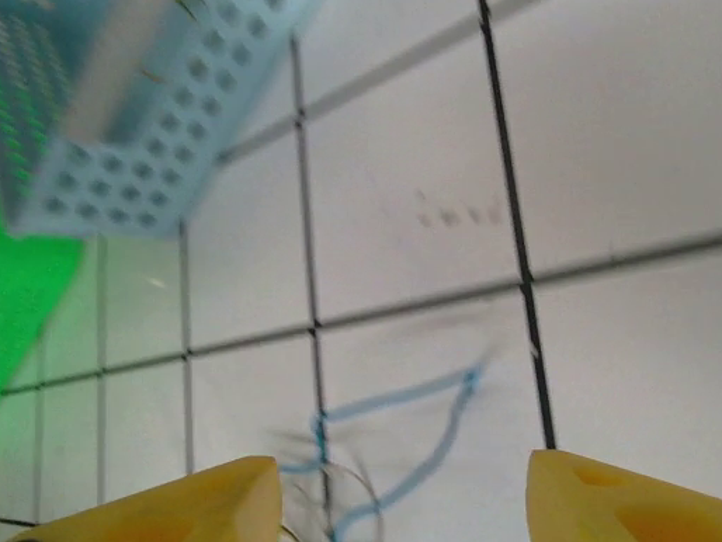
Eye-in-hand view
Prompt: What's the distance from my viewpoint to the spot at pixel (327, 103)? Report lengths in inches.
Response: 10.0 inches

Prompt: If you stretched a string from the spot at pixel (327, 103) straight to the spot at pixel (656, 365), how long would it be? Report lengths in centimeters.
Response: 17.6 centimeters

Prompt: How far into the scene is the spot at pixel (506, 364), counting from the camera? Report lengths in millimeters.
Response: 183 millimeters

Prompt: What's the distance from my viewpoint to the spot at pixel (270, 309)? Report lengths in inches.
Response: 10.4 inches

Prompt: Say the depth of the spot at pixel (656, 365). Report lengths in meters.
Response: 0.152 meters

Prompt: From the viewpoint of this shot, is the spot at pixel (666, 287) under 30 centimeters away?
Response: yes

